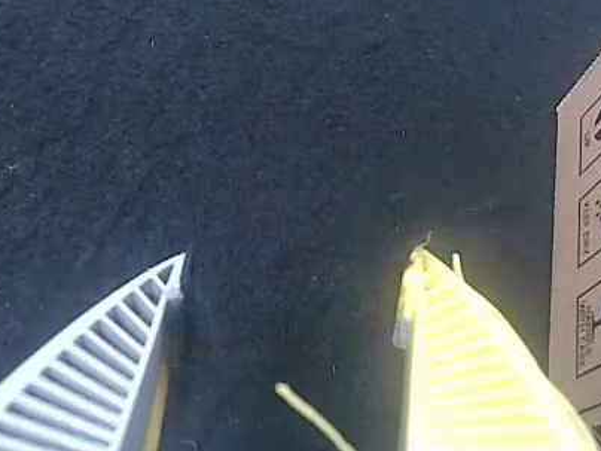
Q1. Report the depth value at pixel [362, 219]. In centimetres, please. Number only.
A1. 18

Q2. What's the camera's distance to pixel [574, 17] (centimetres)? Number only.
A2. 23

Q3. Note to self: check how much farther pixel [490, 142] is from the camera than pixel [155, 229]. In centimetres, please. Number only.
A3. 3

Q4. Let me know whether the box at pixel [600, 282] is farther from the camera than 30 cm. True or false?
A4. False.

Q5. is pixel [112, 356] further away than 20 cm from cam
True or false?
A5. False.

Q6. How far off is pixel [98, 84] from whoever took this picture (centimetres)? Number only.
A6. 19

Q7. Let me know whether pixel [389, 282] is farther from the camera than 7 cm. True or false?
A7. True.

